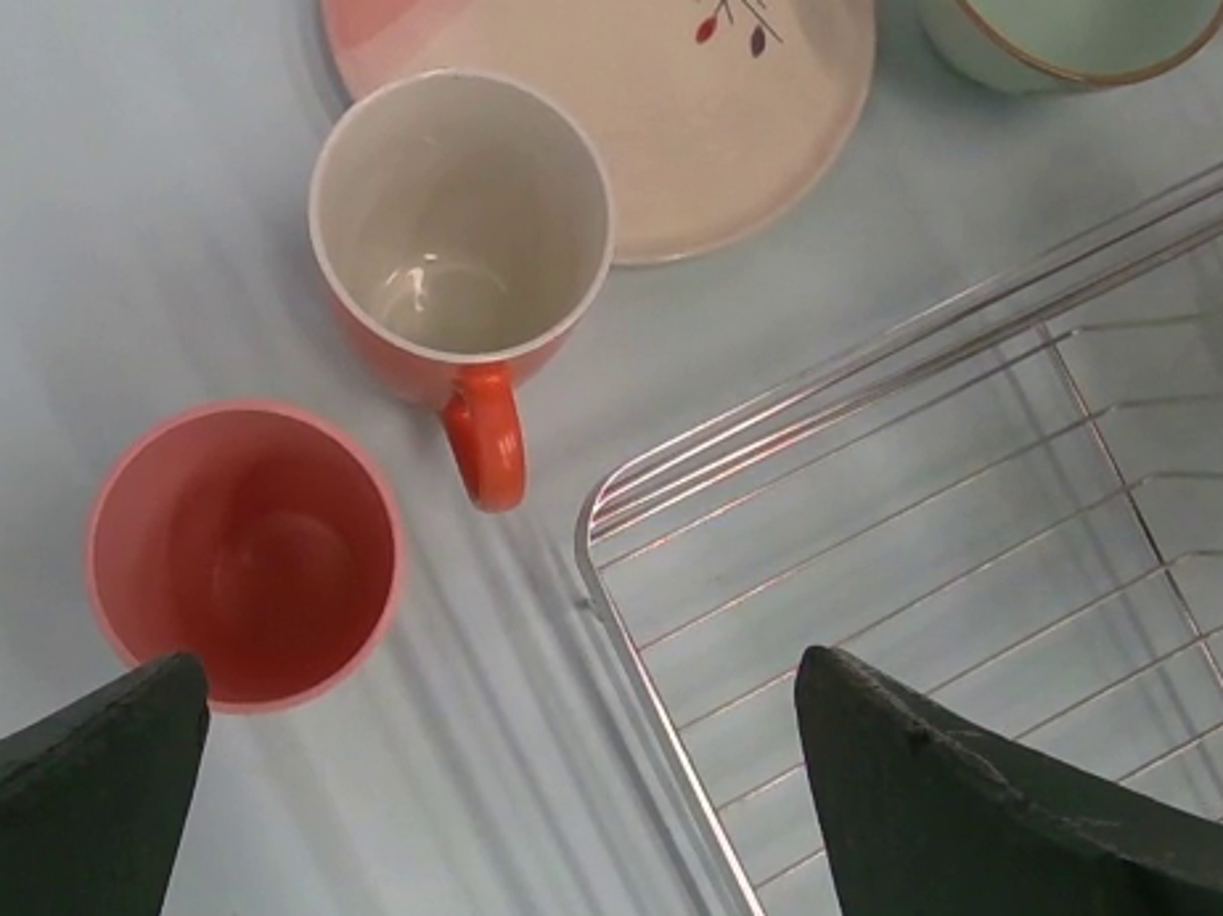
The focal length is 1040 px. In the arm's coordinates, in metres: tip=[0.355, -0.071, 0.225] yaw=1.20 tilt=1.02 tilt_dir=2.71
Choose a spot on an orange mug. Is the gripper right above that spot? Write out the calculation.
Orange mug: pixel (461, 197)
Going straight down, the gripper lands at: (439, 689)
Error right in the picture ≈ 0.004 m
Error up in the picture ≈ 0.158 m
Picture right, in the arm's axes = (cos(yaw), sin(yaw)) = (cos(1.20), sin(1.20)) = (0.362, 0.932)
Picture up, in the arm's axes = (-sin(yaw), cos(yaw)) = (-0.932, 0.362)
Move = error right · picture right + error up · picture up = 0.004 · (0.362, 0.932) + 0.158 · (-0.932, 0.362) = (-0.146, 0.061) m
New position = tip + move = (0.355, -0.071) + (-0.146, 0.061) = (0.209, -0.010) m
Distance to move = √((-0.146)² + 0.061²) = 0.158 m
Lined up (within 0.02 m)? 0.158 ≥ 0.02, so no
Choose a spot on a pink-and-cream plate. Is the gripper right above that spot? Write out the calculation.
Pink-and-cream plate: pixel (702, 38)
Going straight down, the gripper lands at: (439, 689)
Error right in the picture ≈ 0.097 m
Error up in the picture ≈ 0.246 m
Picture right, in the arm's axes = (cos(yaw), sin(yaw)) = (cos(1.20), sin(1.20)) = (0.362, 0.932)
Picture up, in the arm's axes = (-sin(yaw), cos(yaw)) = (-0.932, 0.362)
Move = error right · picture right + error up · picture up = 0.097 · (0.362, 0.932) + 0.246 · (-0.932, 0.362) = (-0.194, 0.179) m
New position = tip + move = (0.355, -0.071) + (-0.194, 0.179) = (0.161, 0.108) m
Distance to move = √((-0.194)² + 0.179²) = 0.264 m
Lined up (within 0.02 m)? 0.264 ≥ 0.02, so no
